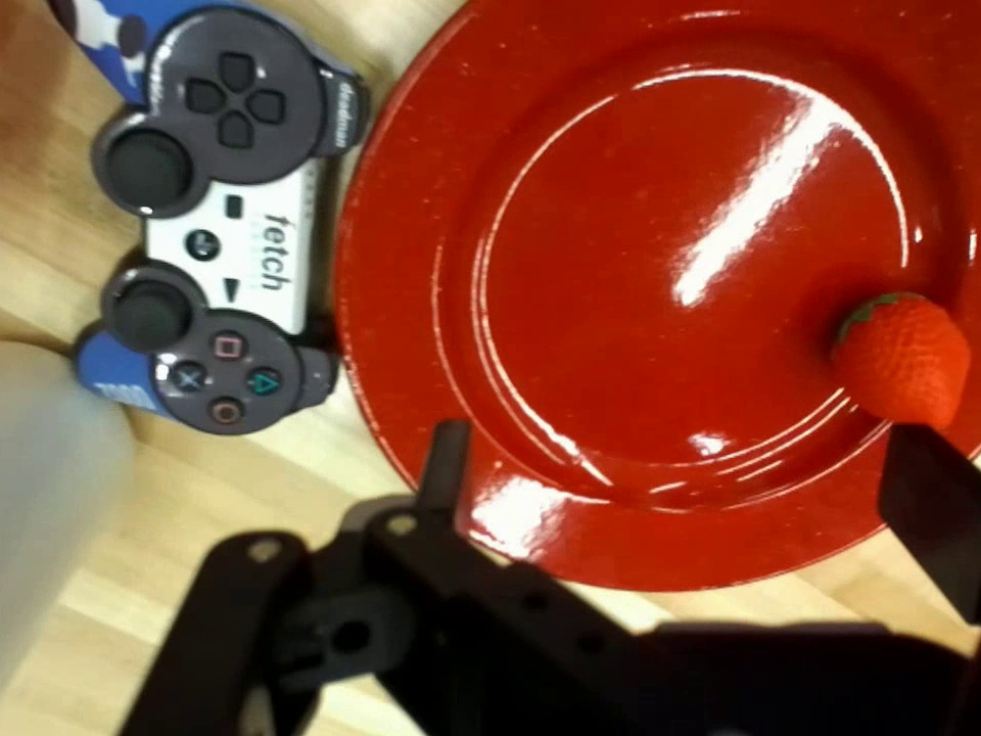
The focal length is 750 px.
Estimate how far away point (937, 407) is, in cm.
25.3
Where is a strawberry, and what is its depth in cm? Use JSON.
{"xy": [901, 354], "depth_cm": 25.1}
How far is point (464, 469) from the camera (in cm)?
13.9
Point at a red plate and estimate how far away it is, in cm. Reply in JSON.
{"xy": [665, 172], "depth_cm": 25.8}
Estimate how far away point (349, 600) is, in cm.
10.9
